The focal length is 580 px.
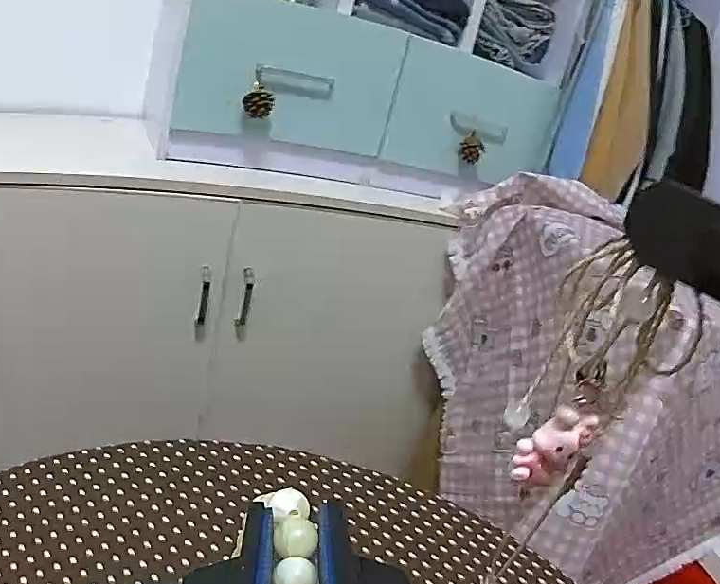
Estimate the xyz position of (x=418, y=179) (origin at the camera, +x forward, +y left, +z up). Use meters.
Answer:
(1.083, -0.110, 0.211)

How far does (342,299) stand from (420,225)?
18.6cm

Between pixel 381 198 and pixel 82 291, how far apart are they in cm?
51.2

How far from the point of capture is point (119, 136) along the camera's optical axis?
97.9 cm

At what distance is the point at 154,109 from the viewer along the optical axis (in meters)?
0.963

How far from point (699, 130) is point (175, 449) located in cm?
133.8

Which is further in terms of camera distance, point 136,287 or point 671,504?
point 671,504

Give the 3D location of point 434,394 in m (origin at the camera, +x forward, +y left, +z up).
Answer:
(1.219, -0.158, -0.211)

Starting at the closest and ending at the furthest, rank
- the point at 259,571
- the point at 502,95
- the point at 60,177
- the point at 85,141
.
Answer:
the point at 259,571
the point at 60,177
the point at 85,141
the point at 502,95

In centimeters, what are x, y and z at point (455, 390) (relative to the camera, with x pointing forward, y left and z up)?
(111.9, -18.6, -18.6)

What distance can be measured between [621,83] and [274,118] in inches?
27.62

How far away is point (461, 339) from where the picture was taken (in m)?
1.092

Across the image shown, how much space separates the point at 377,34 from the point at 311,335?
0.532m

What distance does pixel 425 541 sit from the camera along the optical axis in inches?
15.45

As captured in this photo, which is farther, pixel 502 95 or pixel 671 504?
pixel 502 95

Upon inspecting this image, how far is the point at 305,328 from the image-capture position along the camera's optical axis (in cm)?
100.8

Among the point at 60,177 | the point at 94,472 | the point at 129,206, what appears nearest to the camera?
the point at 94,472

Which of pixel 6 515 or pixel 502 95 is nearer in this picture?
pixel 6 515

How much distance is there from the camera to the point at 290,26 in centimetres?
85.8

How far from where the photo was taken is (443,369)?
1.120m

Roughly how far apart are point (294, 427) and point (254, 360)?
0.185 m

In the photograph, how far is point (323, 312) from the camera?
3.314 feet

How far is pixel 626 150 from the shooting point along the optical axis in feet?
3.684
